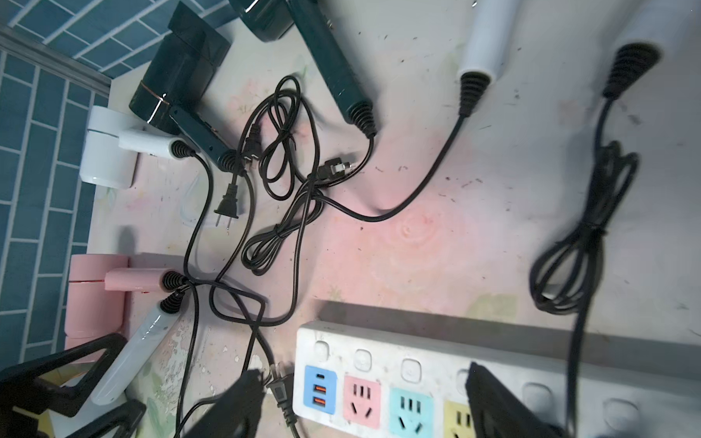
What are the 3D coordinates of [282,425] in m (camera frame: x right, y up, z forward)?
(-0.074, -0.212, 0.281)

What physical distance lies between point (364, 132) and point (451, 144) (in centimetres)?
8.5

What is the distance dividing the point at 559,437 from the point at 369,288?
0.538 feet

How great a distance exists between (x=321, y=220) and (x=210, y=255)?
188 millimetres

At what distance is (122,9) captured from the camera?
44.2 cm

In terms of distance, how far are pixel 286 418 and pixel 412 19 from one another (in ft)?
1.34

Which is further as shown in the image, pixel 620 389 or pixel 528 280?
pixel 528 280

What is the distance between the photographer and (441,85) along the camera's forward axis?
0.833 feet

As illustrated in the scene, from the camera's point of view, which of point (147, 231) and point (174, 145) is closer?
point (174, 145)

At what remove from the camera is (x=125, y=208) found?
491 millimetres

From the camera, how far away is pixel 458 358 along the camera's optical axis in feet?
0.61

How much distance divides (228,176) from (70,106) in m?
0.49

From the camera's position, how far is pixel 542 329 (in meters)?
0.19

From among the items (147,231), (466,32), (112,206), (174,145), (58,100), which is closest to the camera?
(466,32)

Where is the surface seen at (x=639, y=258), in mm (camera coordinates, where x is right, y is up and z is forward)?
(199, -25, 173)

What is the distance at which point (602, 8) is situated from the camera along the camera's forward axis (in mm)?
205

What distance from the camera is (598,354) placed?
175mm

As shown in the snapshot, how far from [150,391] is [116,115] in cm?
40.6

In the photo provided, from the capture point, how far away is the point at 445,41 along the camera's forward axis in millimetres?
259

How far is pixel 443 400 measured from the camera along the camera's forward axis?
7.37 inches

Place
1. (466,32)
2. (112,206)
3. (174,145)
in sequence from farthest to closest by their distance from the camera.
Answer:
(112,206) > (174,145) > (466,32)

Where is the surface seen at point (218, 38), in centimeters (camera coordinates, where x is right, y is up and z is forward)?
(-18.5, 23.6, 38.3)

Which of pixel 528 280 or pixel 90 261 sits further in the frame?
pixel 90 261
